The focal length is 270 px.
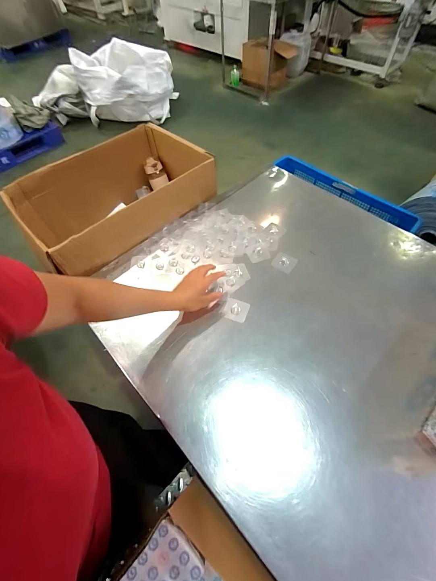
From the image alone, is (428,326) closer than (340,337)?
No

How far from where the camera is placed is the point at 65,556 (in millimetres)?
216

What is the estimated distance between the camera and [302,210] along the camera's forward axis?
0.895m

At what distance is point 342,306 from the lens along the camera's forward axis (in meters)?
0.632

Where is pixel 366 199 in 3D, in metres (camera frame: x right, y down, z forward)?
(0.746, -0.458, 1.331)

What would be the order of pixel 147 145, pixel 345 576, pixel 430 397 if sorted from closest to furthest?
pixel 345 576 → pixel 430 397 → pixel 147 145

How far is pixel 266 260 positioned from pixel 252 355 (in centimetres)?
26.7

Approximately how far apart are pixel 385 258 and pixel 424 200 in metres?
0.974

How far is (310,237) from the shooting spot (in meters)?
0.876

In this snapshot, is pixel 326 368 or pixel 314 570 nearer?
pixel 314 570

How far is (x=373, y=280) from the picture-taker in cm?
77.5

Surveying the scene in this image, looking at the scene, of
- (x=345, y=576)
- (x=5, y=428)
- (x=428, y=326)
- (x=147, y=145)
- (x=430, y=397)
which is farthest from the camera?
(x=147, y=145)

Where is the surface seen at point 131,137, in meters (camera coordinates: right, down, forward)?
(-0.320, -0.561, 0.977)

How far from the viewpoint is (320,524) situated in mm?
421

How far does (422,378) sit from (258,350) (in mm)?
400

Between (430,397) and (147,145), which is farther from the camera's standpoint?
(147,145)

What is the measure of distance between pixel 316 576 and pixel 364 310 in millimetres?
488

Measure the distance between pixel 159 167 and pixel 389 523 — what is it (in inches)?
45.53

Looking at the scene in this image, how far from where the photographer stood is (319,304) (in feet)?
2.079

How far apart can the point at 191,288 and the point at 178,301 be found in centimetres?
4.6

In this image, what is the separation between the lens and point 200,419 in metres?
0.503

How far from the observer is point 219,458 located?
0.467 m

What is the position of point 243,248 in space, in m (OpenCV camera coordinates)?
(0.071, -0.116, 0.736)
